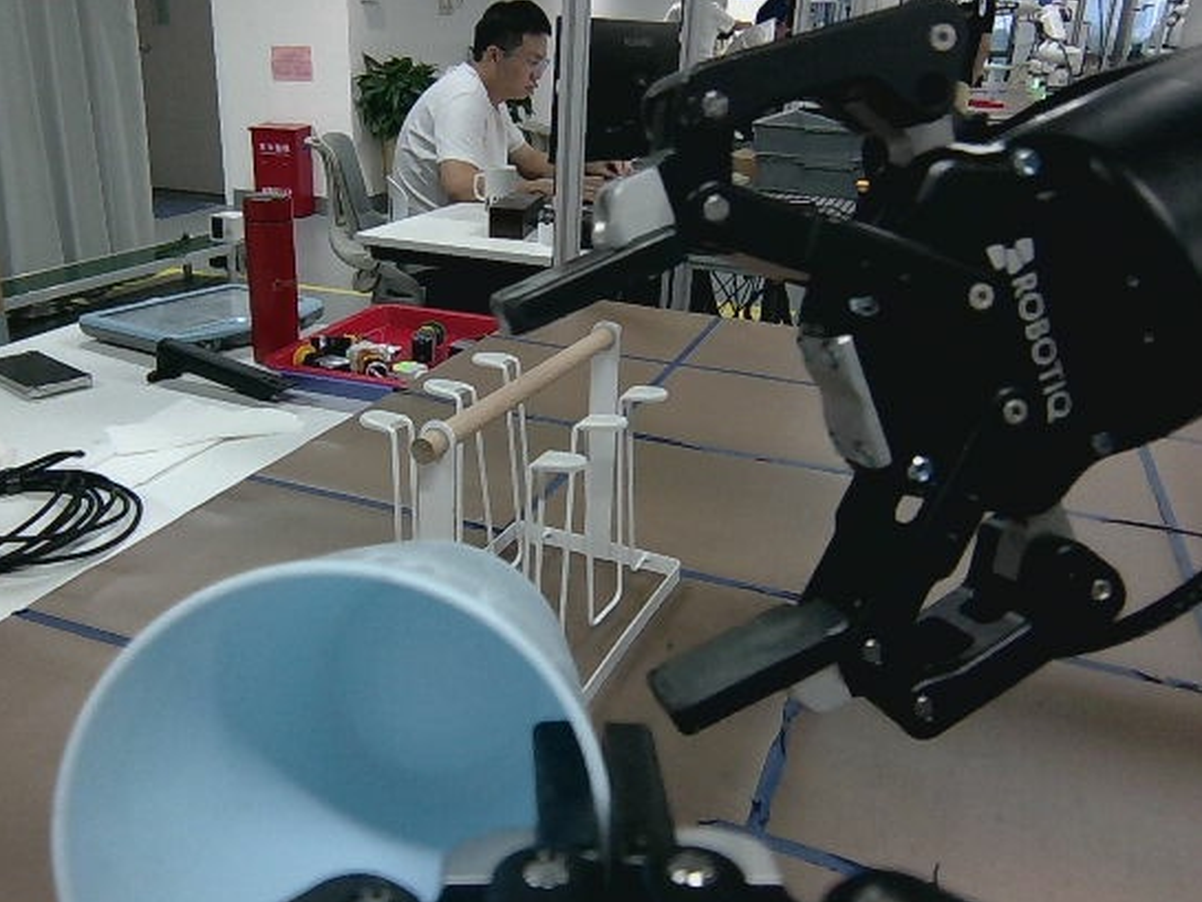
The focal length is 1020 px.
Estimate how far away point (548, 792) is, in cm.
13.6
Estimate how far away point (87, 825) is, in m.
0.158
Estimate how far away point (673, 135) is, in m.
0.195
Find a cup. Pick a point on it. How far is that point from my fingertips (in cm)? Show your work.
Where the fingertips would meet: at (607, 785), depth ≈ 16.0 cm
Cup: at (325, 717), depth ≈ 20.8 cm
Ahead = object depth - fingertip depth = 20.8 - 16.0 = 4.8 cm
Right of the fingertips ≈ -5.4 cm
Down from the fingertips ≈ 0.3 cm
Straight-line distance = √(ahead² + right² + down²) = √(4.8² + (-5.4)² + 0.3²) = 7.2 cm
